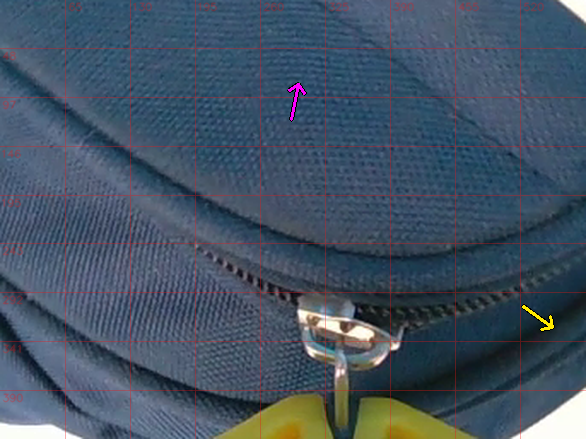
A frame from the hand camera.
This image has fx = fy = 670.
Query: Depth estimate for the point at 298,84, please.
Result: About 10 cm.
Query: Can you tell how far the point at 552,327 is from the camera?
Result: Roughly 11 cm from the viewpoint.
